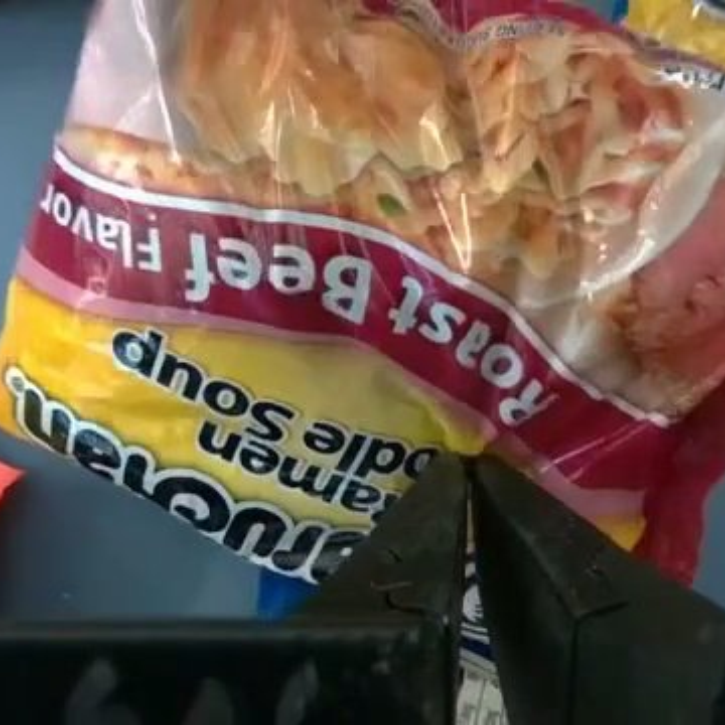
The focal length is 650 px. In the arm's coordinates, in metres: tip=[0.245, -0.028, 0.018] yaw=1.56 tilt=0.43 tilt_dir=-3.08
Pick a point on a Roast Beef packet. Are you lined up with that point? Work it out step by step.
Roast Beef packet: at (423, 303)
Going straight down, the gripper lands at: (461, 470)
Error right in the image ~ -0.006 m
Error up in the image ~ 0.026 m
Image right, in the arm's axes = (cos(yaw), sin(yaw)) = (cos(1.56), sin(1.56)) = (0.011, 1.000)
Image up, in the arm's axes = (-sin(yaw), cos(yaw)) = (-1.000, 0.011)
Move = error right * image right + error up * image up = -0.006 * (0.011, 1.000) + 0.026 * (-1.000, 0.011) = (-0.026, -0.006) m
New position = tip + move = (0.245, -0.028) + (-0.026, -0.006) = (0.219, -0.034) m
Distance to move = sqrt((-0.026)**2 + (-0.006)**2) = 0.027 m
Lined up (within 0.02 m)? 0.027 >= 0.02, so no
